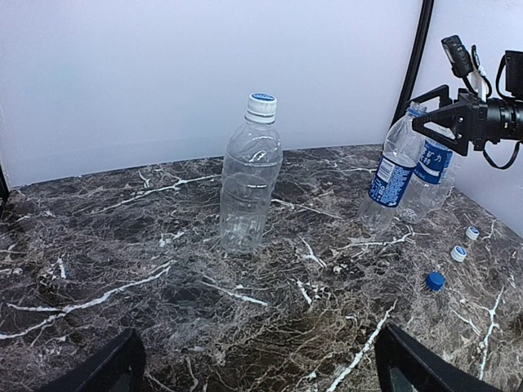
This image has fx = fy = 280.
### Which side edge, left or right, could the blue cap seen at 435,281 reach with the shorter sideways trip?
right

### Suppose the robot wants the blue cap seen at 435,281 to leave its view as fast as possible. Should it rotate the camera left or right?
left

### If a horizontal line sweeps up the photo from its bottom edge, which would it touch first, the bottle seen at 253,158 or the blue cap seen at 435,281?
the blue cap

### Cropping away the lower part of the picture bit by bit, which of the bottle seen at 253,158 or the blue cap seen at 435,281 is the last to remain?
the bottle

